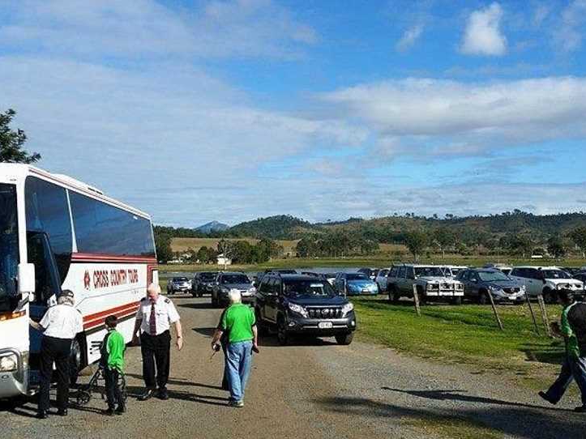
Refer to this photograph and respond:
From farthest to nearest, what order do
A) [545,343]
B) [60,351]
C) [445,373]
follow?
[545,343] > [445,373] > [60,351]

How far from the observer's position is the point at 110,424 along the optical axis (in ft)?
32.6

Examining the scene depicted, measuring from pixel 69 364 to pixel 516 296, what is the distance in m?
27.5

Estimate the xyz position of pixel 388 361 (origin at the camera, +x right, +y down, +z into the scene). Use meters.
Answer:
(2.01, 2.99, 16.26)

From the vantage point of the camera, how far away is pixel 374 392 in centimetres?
1215

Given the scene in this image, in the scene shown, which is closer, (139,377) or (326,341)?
(139,377)

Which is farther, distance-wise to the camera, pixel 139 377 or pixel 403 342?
pixel 403 342

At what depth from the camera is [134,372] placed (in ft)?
49.3

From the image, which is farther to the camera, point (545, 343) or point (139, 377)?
point (545, 343)

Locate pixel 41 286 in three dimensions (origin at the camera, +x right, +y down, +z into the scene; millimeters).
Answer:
(-3812, 1015, 11842)

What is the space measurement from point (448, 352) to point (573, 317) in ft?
24.3

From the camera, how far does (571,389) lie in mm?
12437

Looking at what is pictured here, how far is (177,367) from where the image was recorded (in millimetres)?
15389

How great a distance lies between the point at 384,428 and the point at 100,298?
7.49m

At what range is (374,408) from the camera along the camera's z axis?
10.7 metres

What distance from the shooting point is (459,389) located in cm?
1240

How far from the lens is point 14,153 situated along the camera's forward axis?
2997 cm

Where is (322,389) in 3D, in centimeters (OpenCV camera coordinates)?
(47, 272, 1241)

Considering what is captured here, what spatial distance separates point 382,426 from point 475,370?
570cm

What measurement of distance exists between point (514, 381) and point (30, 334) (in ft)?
26.1

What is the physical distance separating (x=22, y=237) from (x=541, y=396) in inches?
296

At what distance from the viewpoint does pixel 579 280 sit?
37.3m

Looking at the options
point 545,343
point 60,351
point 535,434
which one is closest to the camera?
point 535,434
